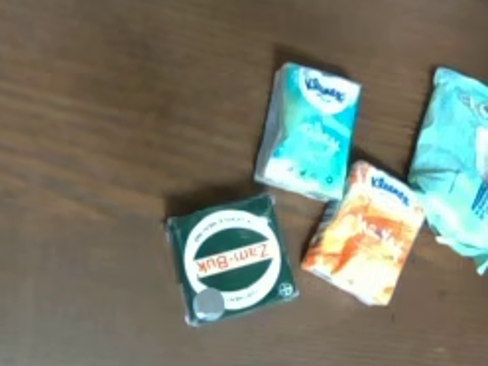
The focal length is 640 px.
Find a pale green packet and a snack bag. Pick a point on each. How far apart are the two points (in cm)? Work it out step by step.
Pale green packet: pixel (473, 134), depth ≈ 40.4 cm
Snack bag: pixel (372, 223), depth ≈ 38.0 cm
Difference across the image ≈ 8.7 cm
Depth difference = 40.4 - 38.0 = 2.4 cm
Total distance = √(difference across the image² + depth difference²) = √(8.7² + 2.4²) = 9.0 cm
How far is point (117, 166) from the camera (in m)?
0.382
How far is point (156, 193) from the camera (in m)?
0.385
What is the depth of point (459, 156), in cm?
39.7
